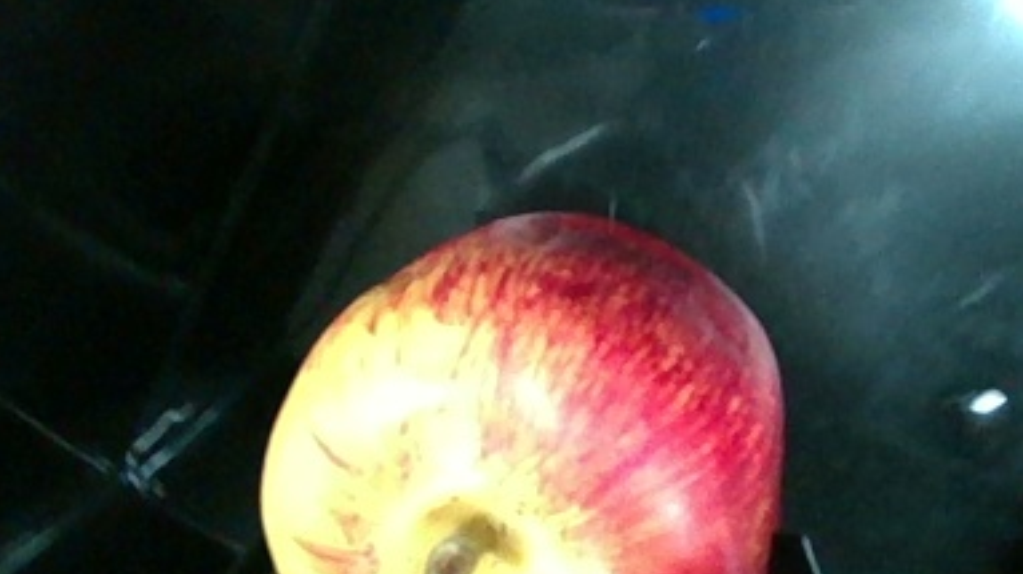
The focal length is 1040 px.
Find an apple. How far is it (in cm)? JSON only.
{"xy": [524, 449], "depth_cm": 11.7}
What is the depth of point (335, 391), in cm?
12.4
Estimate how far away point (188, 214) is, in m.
0.207
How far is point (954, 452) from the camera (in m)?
0.203
